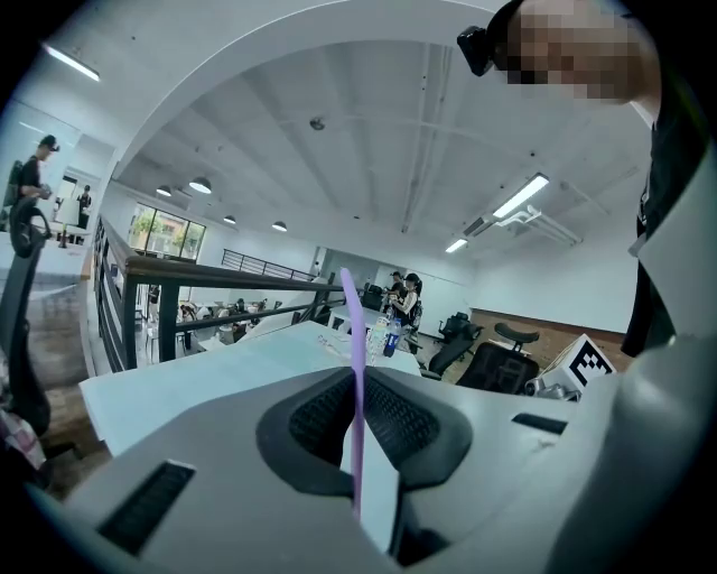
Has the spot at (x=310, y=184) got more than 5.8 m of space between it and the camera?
No

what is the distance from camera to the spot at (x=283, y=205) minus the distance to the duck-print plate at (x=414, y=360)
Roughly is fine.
This image doesn't seem to have a duck-print plate in it.

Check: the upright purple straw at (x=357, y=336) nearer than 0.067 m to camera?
No

